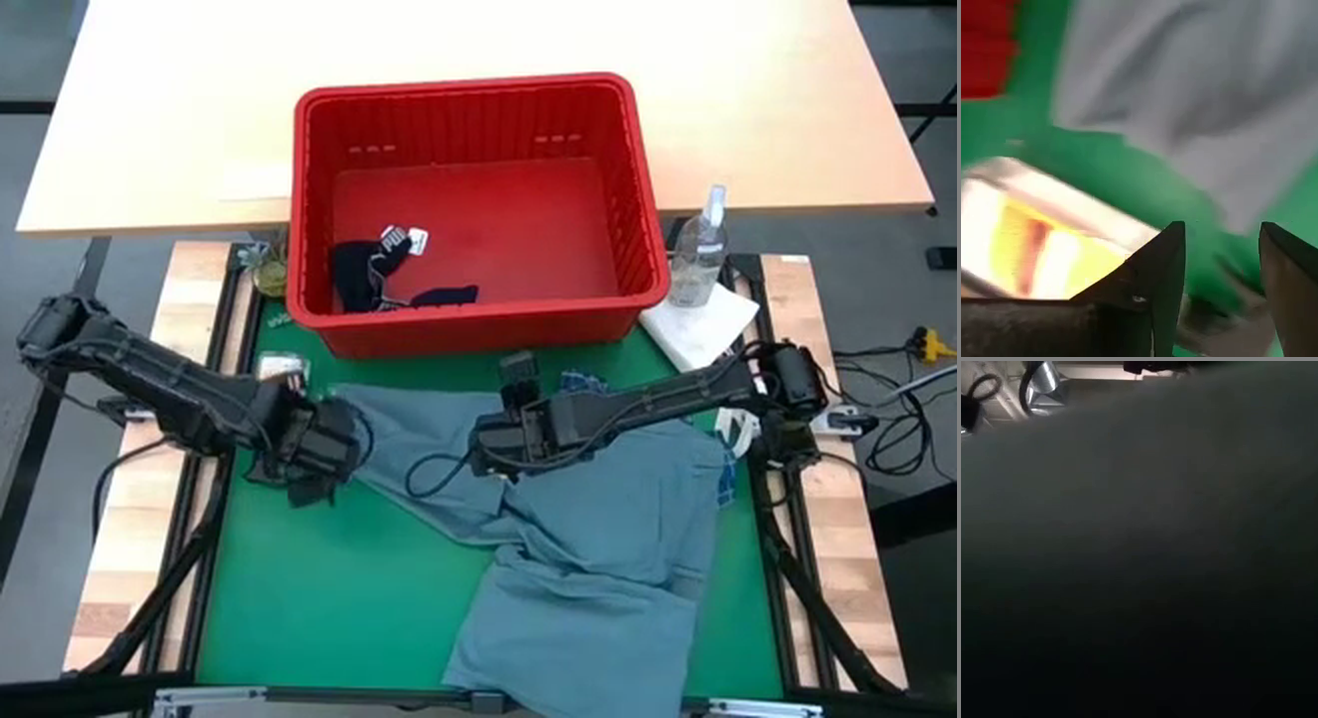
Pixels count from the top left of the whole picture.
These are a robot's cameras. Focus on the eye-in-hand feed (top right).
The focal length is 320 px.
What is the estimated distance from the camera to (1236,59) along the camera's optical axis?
0.177 m

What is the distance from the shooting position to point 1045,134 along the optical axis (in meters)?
0.240

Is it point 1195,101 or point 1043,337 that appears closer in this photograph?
point 1043,337

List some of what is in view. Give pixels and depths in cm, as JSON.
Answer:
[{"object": "grey-blue garment", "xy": [1240, 90], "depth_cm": 18.1}]

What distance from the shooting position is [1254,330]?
7.26 inches

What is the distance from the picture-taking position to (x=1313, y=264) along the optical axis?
69 mm

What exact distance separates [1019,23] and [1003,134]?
79mm

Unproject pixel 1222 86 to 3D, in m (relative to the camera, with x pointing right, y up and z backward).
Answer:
(0.049, 0.054, -0.184)

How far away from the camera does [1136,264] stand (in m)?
0.074

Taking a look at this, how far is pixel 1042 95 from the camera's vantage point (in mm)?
233

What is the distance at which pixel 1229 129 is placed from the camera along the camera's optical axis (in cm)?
18.9

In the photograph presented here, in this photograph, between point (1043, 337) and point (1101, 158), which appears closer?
point (1043, 337)

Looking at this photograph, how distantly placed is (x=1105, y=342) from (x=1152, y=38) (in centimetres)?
18.7

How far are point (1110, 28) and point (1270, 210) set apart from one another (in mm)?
151

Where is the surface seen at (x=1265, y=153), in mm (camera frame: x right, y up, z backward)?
(75, 15, -184)

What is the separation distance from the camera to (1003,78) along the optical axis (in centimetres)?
23.9

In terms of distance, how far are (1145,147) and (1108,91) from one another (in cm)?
4.3
